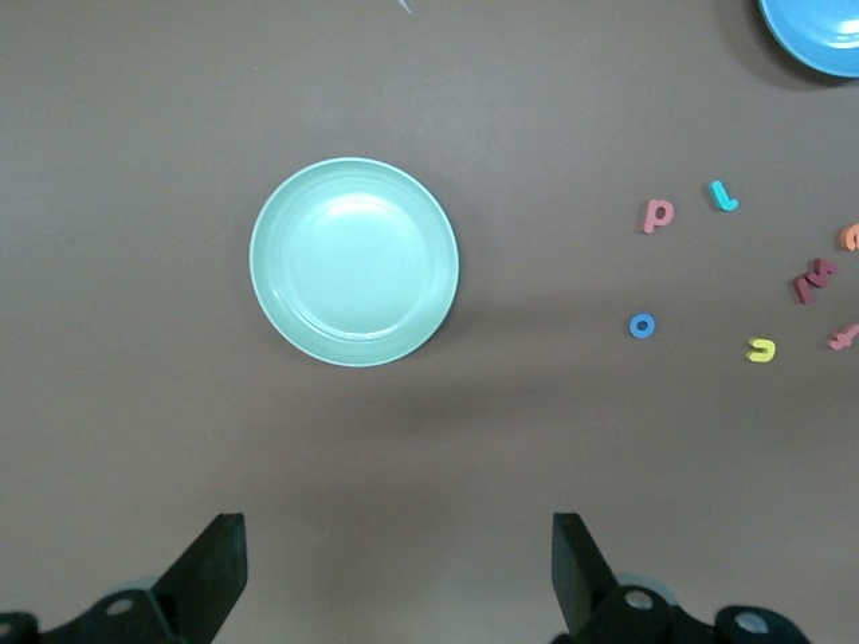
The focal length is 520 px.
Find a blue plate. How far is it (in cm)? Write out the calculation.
Pixel: (356, 260)
Opposite edges: (250, 262), (458, 262)
Size in pixels = 458 − 250 = 208 px
Actual size ≈ 19.7 cm
Depth = focal length × actual size / size in pixels = 520 × 19.7 / 208 = 49.2 cm
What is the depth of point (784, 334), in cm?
52.8
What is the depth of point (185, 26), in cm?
46.9
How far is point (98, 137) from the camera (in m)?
0.491
